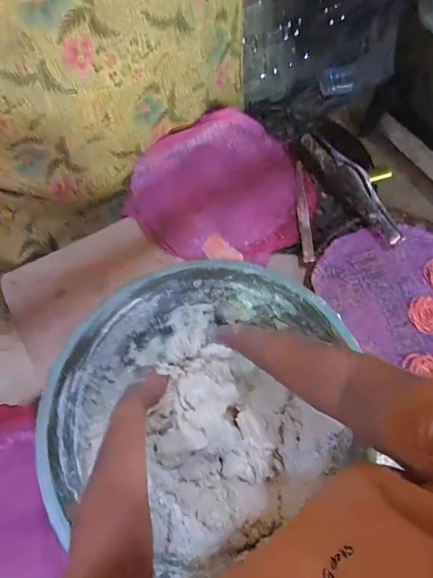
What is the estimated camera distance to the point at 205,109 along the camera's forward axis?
810mm

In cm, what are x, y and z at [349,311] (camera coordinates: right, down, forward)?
(25.1, 4.2, 69.3)

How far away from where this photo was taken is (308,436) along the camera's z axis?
52.9cm

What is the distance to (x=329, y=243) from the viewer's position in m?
0.74

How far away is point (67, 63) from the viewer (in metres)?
0.55

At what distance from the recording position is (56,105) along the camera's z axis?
0.59 meters

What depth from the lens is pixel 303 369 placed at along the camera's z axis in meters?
0.43

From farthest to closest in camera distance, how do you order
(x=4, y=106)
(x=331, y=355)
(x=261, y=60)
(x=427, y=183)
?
(x=261, y=60) > (x=427, y=183) > (x=4, y=106) > (x=331, y=355)

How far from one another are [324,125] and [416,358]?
53.8 centimetres

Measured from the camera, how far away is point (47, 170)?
0.68 metres

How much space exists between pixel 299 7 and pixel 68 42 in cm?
64.1

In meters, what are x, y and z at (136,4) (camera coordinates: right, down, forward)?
(-0.118, -0.419, 0.539)

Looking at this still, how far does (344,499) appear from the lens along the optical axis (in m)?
0.29

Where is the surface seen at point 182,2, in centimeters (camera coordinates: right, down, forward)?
(-5.4, -45.1, 57.7)

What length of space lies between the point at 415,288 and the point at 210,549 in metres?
0.57

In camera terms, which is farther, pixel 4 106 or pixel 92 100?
pixel 92 100

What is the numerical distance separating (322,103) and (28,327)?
101.1 centimetres

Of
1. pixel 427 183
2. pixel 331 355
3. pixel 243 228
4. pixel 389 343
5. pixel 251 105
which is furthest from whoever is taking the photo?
pixel 251 105

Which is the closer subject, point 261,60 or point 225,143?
point 225,143

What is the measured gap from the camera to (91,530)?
0.35 metres

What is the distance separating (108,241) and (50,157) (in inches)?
7.09

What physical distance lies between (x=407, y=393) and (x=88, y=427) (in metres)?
0.42

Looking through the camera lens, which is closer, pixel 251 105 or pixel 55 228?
pixel 55 228
